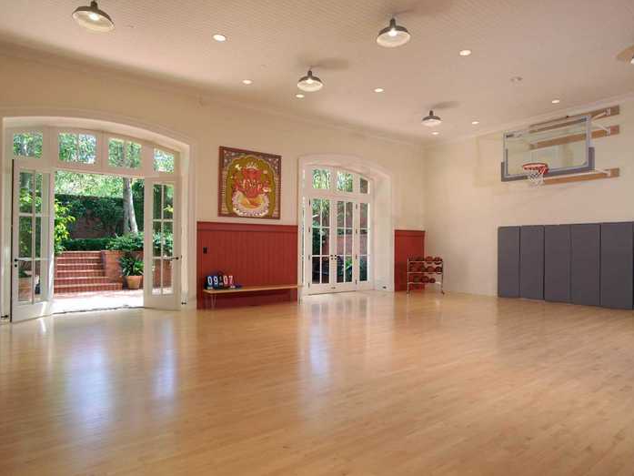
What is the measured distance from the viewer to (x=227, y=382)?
3411mm

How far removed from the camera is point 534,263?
8.51 meters

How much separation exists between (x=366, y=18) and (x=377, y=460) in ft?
15.0

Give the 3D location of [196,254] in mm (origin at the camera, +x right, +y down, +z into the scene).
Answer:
(-2076, 283, 7237)

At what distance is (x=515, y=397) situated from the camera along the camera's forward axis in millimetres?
3110

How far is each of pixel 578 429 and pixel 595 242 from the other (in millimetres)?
6242

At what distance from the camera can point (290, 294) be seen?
27.4ft

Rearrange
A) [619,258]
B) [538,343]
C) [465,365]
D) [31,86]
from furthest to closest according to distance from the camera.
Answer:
[619,258] → [31,86] → [538,343] → [465,365]

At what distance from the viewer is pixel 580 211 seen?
313 inches

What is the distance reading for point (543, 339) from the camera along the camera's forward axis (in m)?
4.98

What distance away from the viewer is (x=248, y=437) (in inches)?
96.1

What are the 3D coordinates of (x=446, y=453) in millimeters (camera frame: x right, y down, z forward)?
(700, 1168, 2265)

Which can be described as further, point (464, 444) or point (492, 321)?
point (492, 321)

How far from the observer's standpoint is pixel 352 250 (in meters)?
10.1

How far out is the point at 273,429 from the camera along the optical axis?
2.55 m

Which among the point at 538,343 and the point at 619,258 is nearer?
the point at 538,343

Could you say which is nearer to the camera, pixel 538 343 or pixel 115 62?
pixel 538 343

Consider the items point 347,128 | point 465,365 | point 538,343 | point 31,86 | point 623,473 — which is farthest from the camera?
point 347,128

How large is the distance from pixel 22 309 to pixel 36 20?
379 centimetres

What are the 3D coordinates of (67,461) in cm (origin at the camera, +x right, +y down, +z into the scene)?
(-128, 115, 215)

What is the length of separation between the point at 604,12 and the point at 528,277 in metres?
5.29

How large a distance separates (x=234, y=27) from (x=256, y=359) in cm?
389

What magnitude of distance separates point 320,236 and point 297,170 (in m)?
1.70
